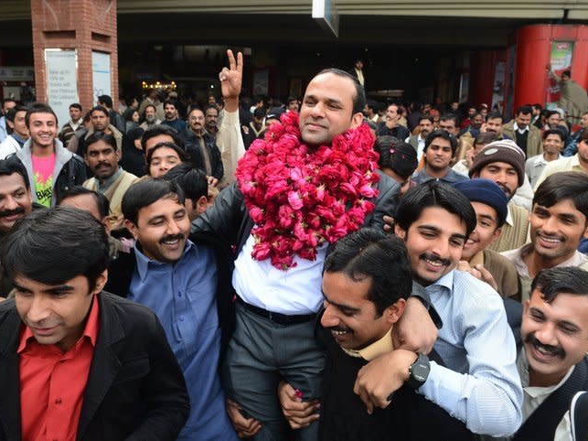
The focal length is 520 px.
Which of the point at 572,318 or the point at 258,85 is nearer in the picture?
the point at 572,318

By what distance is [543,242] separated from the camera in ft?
8.16

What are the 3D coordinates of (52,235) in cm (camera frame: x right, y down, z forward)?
(-72, 5, 153)

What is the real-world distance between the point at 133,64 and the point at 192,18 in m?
7.34

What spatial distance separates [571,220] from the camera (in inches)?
96.8

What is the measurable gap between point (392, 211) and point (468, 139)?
19.1 feet

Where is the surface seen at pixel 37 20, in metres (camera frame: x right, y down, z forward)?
(-4.94, -3.85, 9.81)

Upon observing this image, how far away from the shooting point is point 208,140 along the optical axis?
21.6 feet

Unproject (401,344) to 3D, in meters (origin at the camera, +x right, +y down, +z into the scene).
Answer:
(0.33, 0.38, 1.58)

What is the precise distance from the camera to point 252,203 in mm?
2215

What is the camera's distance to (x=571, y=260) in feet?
8.17

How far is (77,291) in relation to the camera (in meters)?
1.57

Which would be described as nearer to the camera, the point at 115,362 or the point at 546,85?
the point at 115,362

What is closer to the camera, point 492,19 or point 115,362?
point 115,362

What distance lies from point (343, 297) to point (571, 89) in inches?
503

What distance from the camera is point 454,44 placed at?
16617mm

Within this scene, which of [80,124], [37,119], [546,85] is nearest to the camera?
[37,119]

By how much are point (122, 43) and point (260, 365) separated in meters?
18.2

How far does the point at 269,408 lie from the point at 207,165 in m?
4.33

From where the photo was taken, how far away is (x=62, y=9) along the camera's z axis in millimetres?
9686

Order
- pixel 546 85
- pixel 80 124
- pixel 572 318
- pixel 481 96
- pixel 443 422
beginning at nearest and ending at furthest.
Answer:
1. pixel 443 422
2. pixel 572 318
3. pixel 80 124
4. pixel 546 85
5. pixel 481 96

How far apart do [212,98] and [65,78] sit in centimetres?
351

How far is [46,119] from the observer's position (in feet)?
14.2
